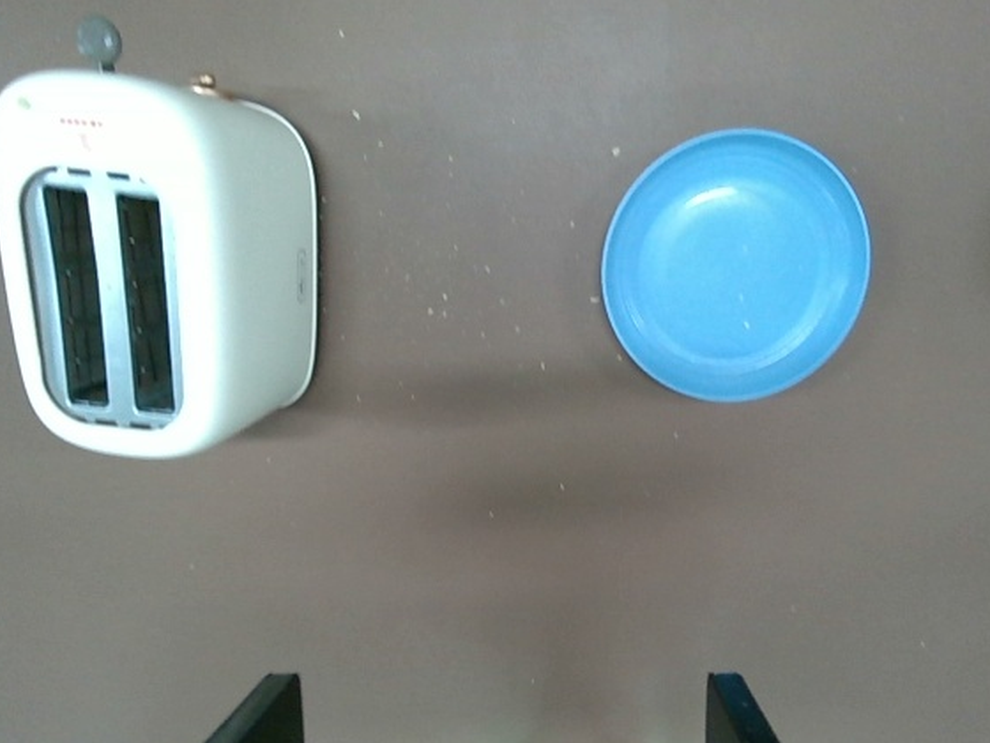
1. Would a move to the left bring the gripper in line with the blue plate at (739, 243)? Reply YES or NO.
NO
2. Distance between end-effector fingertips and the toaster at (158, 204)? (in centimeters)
39.4 cm
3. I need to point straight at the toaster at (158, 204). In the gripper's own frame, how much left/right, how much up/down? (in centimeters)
left 23.0 cm, up 17.7 cm
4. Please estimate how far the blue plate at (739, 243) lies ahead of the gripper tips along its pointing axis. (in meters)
0.373 m
